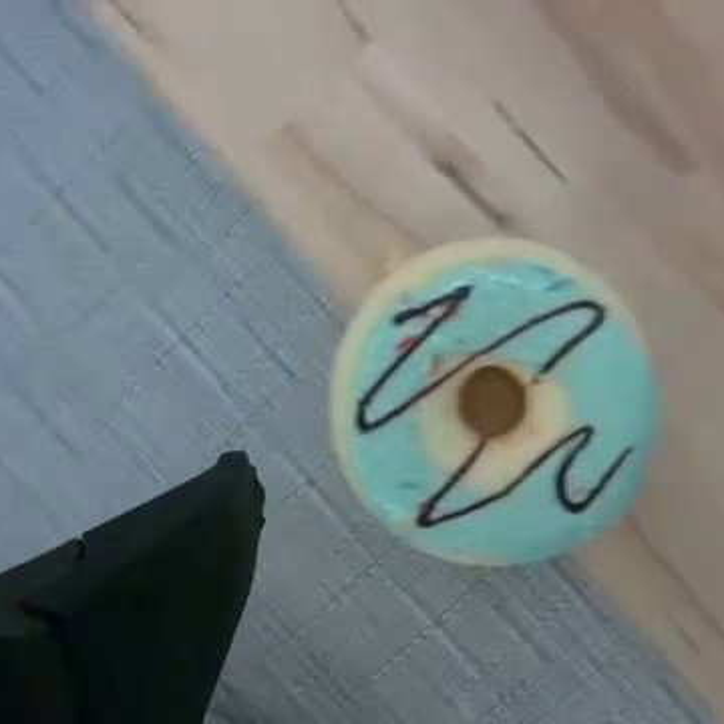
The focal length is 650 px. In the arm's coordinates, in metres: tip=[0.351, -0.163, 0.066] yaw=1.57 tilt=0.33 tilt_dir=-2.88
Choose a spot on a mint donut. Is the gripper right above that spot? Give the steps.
Mint donut: at (493, 405)
Spot straight below the gripper: (506, 431)
Offset right in the image ≈ -0.003 m
Offset up in the image ≈ 0.006 m
Image right, in the arm's axes = (cos(yaw), sin(yaw)) = (cos(1.57), sin(1.57)) = (0.001, 1.000)
Image up, in the arm's axes = (-sin(yaw), cos(yaw)) = (-1.000, 0.001)
Move = offset right × image right + offset up × image up = -0.003 × (0.001, 1.000) + 0.006 × (-1.000, 0.001) = (-0.006, -0.003) m
New position = tip + move = (0.351, -0.163) + (-0.006, -0.003) = (0.345, -0.166) m
Distance to move = √((-0.006)² + (-0.003)²) = 0.007 m
Lined up (within 0.02 m)? 0.007 < 0.02, so yes
